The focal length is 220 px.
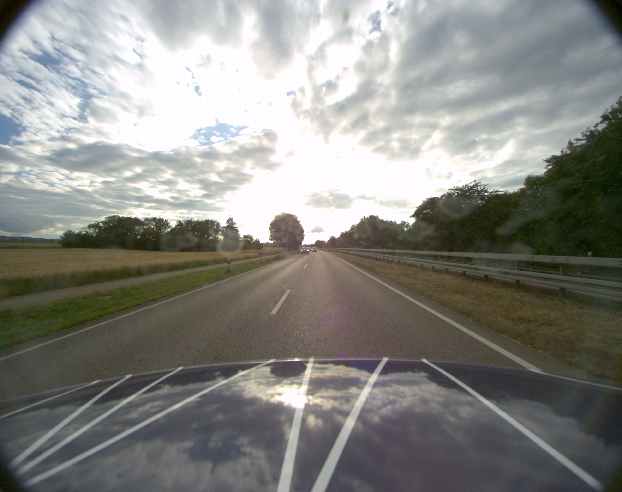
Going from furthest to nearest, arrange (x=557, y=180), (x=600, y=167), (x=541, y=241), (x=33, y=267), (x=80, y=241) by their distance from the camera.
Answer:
(x=80, y=241) → (x=541, y=241) → (x=33, y=267) → (x=557, y=180) → (x=600, y=167)

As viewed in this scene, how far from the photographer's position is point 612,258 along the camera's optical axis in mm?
13757

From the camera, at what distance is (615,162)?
11.9 meters

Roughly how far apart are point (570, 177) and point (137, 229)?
255 feet

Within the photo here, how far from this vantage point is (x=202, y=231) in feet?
229

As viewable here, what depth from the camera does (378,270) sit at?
13599 mm

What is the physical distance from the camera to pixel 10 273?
12656 millimetres

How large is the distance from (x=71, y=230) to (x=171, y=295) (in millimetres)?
72642

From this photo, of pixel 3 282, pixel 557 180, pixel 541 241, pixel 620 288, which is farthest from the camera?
pixel 541 241

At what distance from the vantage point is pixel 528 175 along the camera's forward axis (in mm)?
35486

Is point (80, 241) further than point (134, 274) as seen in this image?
Yes

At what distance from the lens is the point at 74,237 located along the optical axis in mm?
53857

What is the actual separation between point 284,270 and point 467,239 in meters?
24.8

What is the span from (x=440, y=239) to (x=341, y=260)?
19.6 m

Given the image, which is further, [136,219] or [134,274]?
[136,219]

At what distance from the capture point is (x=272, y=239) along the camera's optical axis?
2592 inches

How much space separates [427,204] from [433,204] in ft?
6.30

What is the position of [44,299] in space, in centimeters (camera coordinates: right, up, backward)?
(-1254, -239, -1023)

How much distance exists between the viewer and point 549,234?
17.4 m

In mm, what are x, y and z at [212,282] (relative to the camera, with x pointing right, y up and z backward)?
(-5036, -1707, -11011)

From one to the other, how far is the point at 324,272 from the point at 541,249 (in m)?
18.7

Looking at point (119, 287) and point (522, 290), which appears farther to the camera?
point (119, 287)

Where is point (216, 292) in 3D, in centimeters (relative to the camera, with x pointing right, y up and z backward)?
(-375, -173, -856)
